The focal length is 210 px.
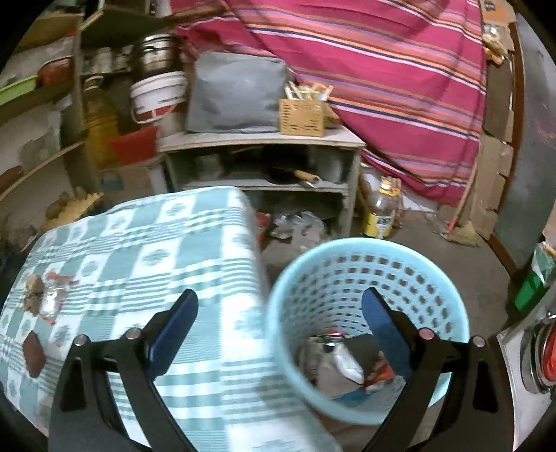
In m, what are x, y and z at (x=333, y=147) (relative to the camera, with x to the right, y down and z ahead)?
(0.203, -0.302, 0.744)

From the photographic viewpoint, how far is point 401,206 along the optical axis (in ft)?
3.904

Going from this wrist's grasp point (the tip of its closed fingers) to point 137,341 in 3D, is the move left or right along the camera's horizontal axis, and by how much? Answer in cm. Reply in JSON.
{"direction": "left", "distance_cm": 5.5}

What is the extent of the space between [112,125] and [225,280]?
42.23 inches

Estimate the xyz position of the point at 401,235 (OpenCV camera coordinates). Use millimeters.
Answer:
(725, 41, 1117)

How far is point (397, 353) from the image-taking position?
0.217ft

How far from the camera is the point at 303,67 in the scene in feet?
2.563

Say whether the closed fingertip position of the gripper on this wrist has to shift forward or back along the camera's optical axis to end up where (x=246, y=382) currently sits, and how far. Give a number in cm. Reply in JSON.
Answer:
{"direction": "forward", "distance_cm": 3.0}

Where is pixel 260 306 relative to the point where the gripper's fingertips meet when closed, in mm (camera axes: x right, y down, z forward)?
(-23, 55, 108)

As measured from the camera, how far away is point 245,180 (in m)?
0.876

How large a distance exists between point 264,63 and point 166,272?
0.746 metres

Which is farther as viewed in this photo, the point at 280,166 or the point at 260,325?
the point at 280,166

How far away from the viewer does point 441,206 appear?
3.911 ft

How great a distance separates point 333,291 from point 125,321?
324 millimetres

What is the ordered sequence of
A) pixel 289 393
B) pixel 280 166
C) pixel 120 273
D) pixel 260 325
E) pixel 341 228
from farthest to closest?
pixel 341 228, pixel 280 166, pixel 120 273, pixel 260 325, pixel 289 393

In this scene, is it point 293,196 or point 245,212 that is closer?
point 245,212

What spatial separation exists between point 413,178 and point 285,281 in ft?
3.933

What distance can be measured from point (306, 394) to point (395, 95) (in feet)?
3.839

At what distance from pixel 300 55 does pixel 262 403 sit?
1133mm

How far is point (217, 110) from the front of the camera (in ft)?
2.438

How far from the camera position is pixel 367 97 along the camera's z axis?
2.706ft

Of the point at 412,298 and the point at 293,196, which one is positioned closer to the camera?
the point at 412,298

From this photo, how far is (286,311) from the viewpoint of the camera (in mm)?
229

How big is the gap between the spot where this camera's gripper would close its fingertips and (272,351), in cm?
8.8

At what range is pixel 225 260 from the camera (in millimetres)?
300

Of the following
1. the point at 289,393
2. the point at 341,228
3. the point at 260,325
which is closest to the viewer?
the point at 289,393

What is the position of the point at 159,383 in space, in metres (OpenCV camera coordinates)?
(-0.124, 0.161, 0.152)
